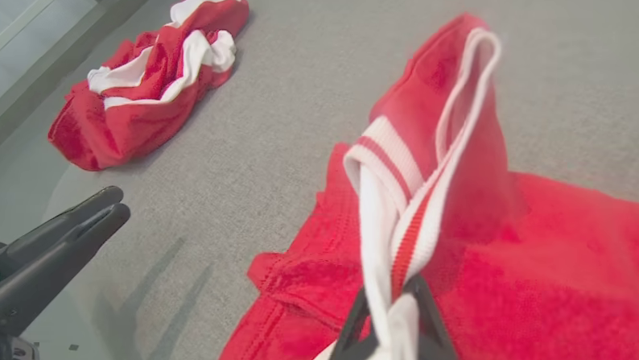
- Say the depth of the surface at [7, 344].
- ~20.0 cm
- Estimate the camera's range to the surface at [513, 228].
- ~14.5 cm
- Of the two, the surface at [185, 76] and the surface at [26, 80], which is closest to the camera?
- the surface at [185, 76]
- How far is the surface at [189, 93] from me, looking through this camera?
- ~38.8 cm
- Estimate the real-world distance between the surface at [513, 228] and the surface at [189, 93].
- ~32.0 cm
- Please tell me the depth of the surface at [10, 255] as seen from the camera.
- ~24.9 cm
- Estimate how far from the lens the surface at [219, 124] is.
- ~36.3 cm
